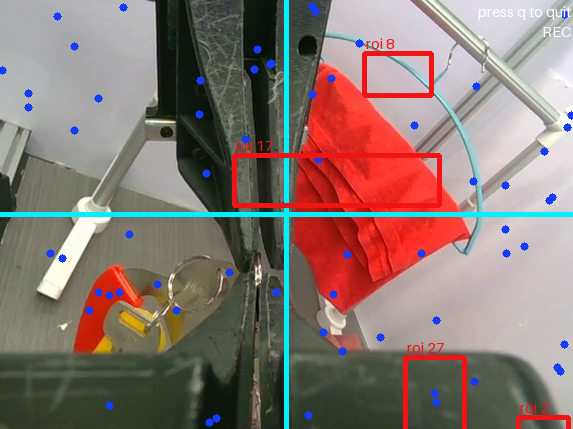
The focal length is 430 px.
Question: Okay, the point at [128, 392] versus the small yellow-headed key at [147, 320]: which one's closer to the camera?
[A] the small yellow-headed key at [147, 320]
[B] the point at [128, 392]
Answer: B

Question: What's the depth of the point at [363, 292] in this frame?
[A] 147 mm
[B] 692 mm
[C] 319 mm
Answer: B

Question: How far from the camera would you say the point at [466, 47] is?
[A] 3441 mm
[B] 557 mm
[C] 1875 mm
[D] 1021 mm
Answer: B

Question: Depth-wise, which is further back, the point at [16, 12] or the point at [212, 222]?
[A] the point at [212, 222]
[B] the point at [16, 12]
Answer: A

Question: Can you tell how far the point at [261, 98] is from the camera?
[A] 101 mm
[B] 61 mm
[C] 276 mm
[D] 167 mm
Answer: D

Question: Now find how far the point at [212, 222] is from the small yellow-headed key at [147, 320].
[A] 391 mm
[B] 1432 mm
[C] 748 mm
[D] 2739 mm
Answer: C

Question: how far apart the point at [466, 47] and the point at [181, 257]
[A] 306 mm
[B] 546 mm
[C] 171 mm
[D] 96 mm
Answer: B

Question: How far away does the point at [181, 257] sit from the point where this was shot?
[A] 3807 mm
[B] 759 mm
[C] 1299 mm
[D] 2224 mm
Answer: B

